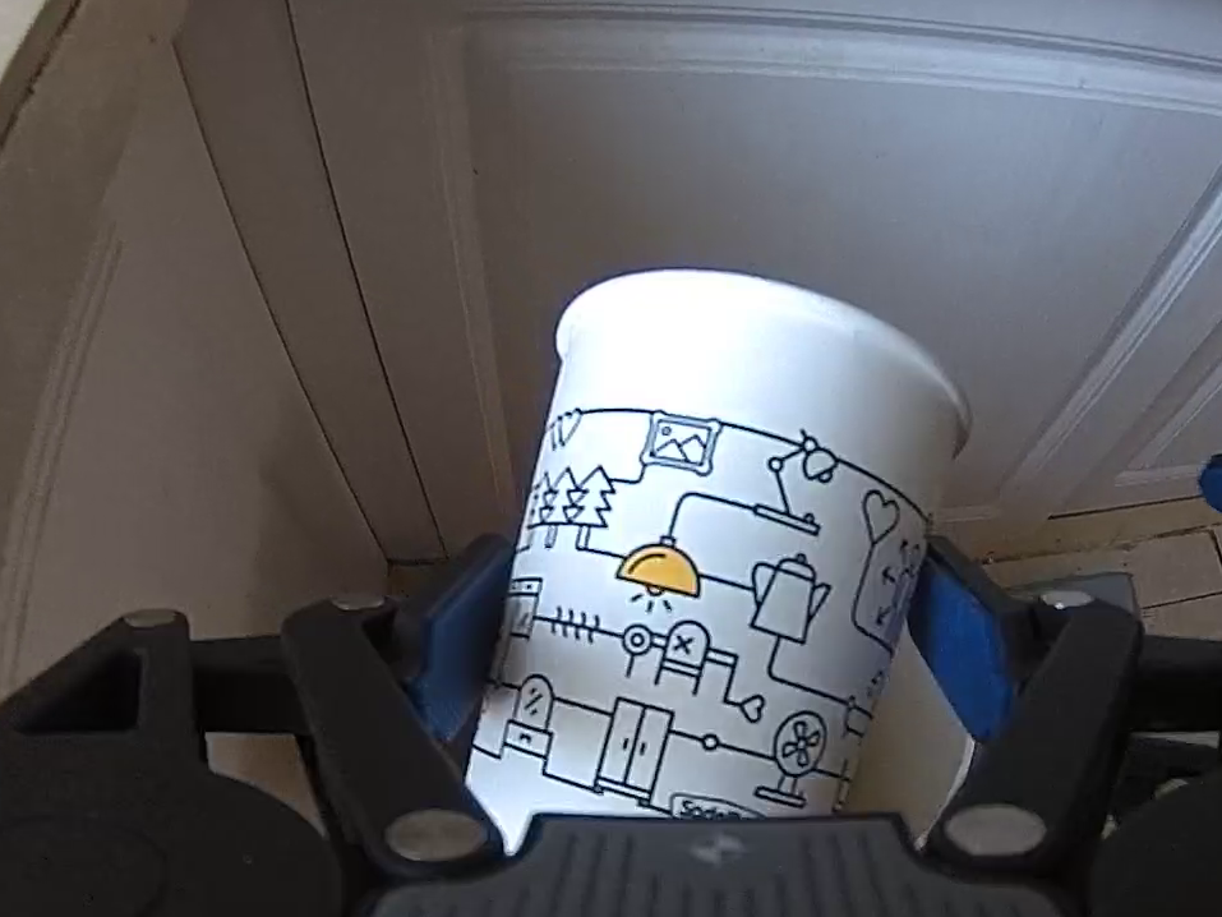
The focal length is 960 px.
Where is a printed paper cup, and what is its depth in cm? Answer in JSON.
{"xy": [728, 558], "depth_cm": 11.2}
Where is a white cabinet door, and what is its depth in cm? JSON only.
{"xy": [856, 239], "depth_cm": 52.2}
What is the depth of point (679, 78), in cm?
41.6
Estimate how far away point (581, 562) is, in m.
0.116
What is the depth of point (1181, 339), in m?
0.652
